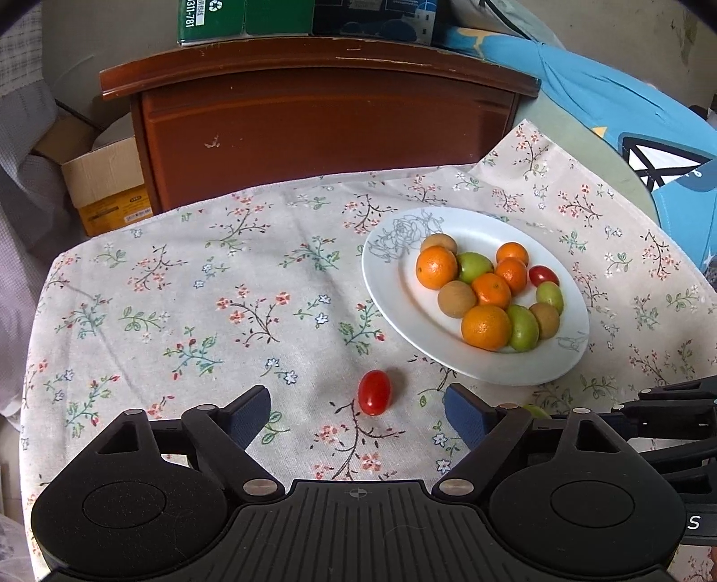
Question: How much distance separates the camera from pixel (x=434, y=161) in centimetres? Roughly is fine.
Answer: 39 centimetres

Question: What's the range from the camera to the beige cloth at (x=251, y=286) in centimetres? Roughly is fine.
Answer: 25 centimetres

Question: Any idea how far the cherry tomato at (x=374, y=392) is from the beige cloth at (x=251, y=286) in centimetres? Roughly is fine.
Answer: 13 centimetres

Question: Range to the cherry tomato at (x=374, y=392) in centimetres? Roughly is fine.
Answer: 19 centimetres

Question: Estimate depth: pixel (x=405, y=189). In centimetres, please. Roughly is fine.
Answer: 37 centimetres

Question: What's the front-to-back distance from pixel (x=468, y=302) to pixel (x=316, y=227), relative to the camera in centimetres? Roughly is fine.
Answer: 8 centimetres

